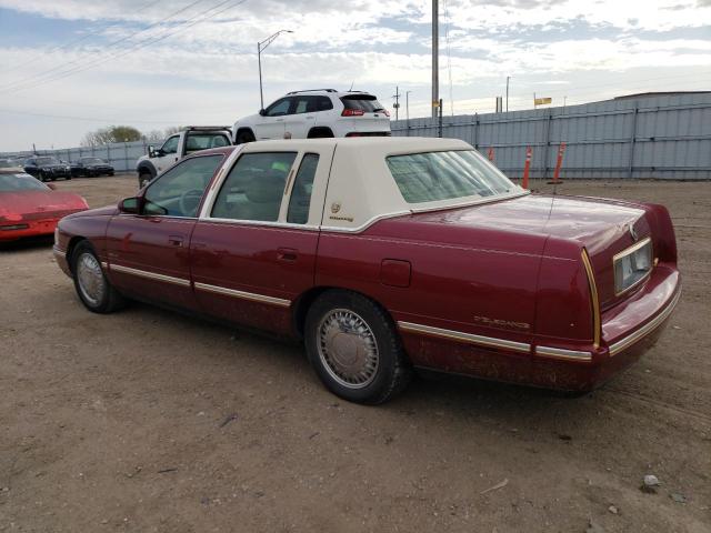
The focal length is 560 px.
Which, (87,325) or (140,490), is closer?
(140,490)

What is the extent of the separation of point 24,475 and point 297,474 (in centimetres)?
137

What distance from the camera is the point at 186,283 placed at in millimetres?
4223

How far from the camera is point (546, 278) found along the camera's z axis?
253 centimetres

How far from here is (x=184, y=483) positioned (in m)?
2.71

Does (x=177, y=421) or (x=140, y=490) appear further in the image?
(x=177, y=421)

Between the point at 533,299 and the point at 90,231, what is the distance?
416cm

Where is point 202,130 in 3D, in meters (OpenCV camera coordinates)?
(-4.08, -3.64, 15.06)

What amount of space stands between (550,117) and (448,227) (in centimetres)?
1810

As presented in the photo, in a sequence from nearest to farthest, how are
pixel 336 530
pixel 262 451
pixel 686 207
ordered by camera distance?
pixel 336 530, pixel 262 451, pixel 686 207

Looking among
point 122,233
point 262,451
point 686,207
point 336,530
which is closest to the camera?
point 336,530

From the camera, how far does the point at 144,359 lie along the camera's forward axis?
13.9ft

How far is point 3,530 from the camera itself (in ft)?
7.93

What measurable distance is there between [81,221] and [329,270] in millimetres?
3184

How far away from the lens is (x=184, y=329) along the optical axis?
4.91 meters

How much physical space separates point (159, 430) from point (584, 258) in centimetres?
244

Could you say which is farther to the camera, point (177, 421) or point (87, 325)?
point (87, 325)

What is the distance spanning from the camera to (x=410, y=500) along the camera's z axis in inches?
99.7

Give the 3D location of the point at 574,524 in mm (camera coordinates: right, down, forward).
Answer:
(910, 1072, 2338)

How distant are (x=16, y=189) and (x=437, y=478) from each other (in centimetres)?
937

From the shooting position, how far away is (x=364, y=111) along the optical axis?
13461mm

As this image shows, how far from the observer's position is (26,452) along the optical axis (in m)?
3.02

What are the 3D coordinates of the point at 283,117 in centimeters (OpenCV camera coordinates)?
(-181, -378, 1427)
